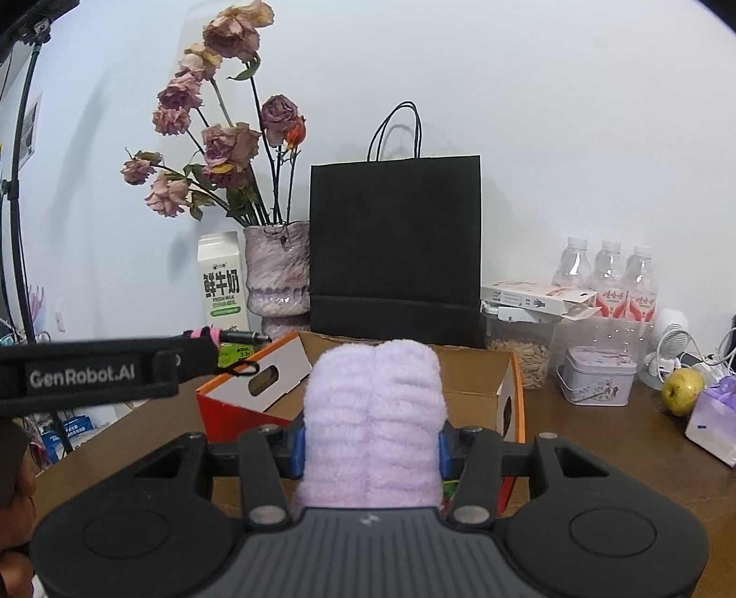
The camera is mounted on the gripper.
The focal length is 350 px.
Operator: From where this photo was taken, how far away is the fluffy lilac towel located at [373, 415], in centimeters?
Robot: About 10.2 cm.
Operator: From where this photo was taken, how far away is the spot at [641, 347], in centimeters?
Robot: About 43.6 cm.
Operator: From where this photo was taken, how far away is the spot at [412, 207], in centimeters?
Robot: About 45.3 cm.
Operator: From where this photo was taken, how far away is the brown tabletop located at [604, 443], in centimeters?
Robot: About 31.4 cm.
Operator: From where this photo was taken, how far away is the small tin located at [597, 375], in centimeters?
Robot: About 38.9 cm.
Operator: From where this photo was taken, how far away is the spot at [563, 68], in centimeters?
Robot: About 42.0 cm.
